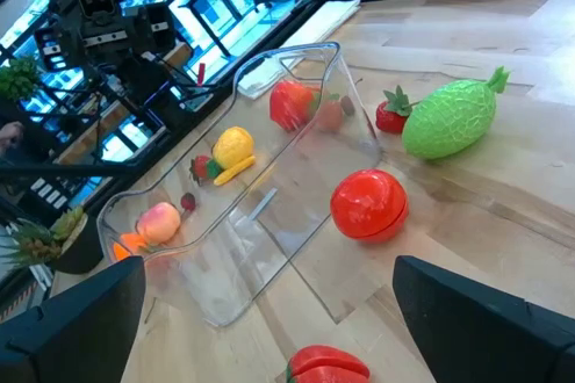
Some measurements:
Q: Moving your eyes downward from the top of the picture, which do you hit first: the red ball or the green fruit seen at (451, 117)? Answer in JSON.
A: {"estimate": "the green fruit"}
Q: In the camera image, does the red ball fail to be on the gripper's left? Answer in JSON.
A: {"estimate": "yes"}
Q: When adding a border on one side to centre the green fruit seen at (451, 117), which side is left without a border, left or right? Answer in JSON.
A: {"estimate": "left"}
